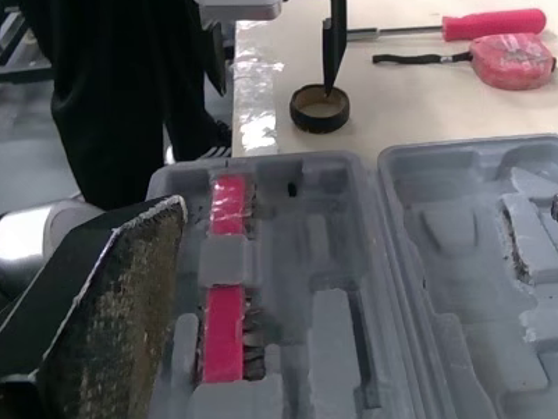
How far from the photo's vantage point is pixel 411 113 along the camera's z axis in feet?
1.231

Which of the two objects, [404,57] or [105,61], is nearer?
[404,57]

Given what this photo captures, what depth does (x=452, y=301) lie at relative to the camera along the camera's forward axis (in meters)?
0.252

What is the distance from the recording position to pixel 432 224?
0.945 feet

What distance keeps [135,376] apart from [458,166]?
271 mm

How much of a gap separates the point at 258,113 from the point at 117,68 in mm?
500

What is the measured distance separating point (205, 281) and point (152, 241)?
0.594ft

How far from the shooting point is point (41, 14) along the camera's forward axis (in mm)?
782

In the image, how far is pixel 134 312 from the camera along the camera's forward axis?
0.248 ft

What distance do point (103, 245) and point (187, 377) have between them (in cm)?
17.9

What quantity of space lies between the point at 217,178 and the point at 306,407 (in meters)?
0.134

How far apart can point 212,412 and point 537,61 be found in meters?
0.328

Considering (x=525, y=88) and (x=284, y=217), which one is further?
(x=525, y=88)

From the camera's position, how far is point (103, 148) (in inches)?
33.95

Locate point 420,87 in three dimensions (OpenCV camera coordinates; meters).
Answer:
(0.107, -0.092, 0.398)

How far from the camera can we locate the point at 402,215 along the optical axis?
0.946ft

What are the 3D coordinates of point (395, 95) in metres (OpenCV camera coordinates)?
(0.086, -0.084, 0.393)

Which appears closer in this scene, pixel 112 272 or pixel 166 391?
pixel 112 272

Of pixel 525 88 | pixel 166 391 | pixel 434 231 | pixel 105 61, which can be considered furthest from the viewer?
pixel 105 61

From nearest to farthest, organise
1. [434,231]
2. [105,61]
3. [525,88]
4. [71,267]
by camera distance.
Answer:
[71,267], [434,231], [525,88], [105,61]

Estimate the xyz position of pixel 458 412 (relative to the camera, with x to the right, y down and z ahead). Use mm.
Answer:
(69, 78, 207)

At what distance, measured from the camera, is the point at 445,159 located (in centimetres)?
31.0

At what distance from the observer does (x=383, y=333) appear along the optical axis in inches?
9.25
